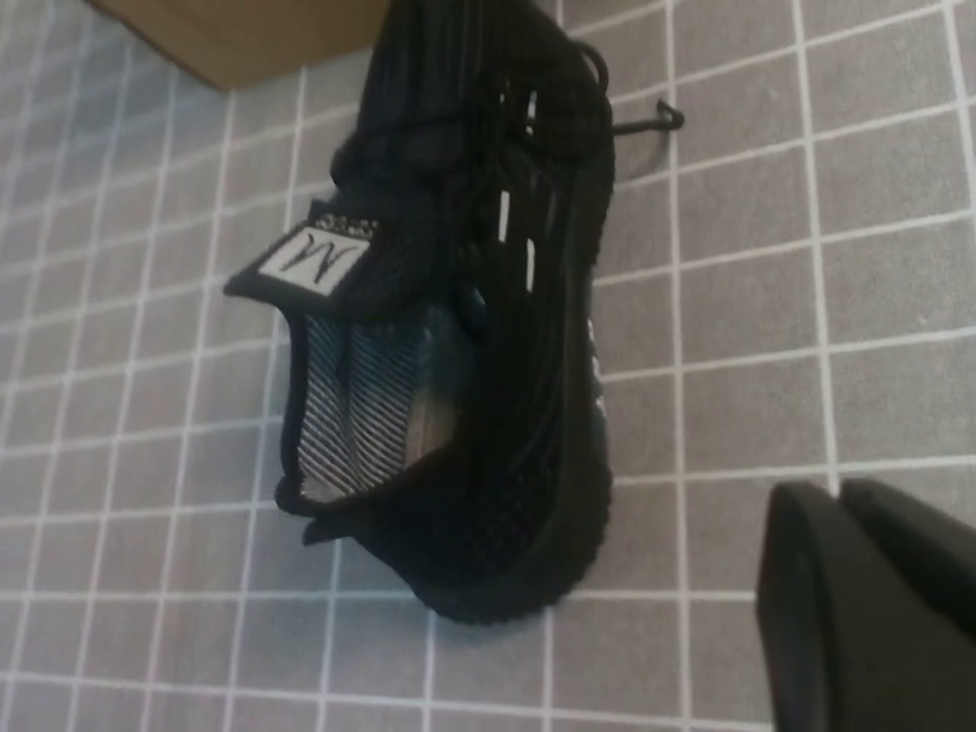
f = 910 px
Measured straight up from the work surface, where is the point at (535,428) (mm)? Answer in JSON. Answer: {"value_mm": 49}
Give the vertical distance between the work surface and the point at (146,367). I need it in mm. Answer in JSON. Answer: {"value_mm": 0}
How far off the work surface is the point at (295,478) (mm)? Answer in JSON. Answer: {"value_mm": 79}
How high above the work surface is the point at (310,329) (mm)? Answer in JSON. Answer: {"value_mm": 79}
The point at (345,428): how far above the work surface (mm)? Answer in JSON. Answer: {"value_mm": 60}
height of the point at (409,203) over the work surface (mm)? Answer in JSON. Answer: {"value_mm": 72}
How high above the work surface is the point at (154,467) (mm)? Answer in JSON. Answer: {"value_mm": 0}
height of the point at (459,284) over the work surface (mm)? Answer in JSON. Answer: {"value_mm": 65}
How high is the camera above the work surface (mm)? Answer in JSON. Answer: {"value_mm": 298}
